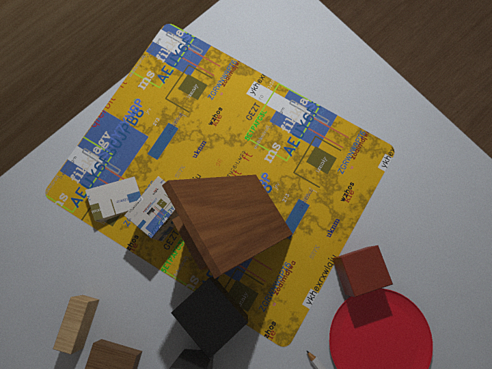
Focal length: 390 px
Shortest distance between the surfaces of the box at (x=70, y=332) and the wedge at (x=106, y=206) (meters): 0.104
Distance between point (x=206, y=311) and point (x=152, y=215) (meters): 0.140
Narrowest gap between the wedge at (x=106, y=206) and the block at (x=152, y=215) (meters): 0.009
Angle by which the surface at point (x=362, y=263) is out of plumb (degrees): 90
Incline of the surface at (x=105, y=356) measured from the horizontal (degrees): 0
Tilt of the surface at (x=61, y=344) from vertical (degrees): 90
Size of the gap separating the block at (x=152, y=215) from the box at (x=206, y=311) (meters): 0.087
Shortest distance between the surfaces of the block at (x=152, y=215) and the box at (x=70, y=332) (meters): 0.116
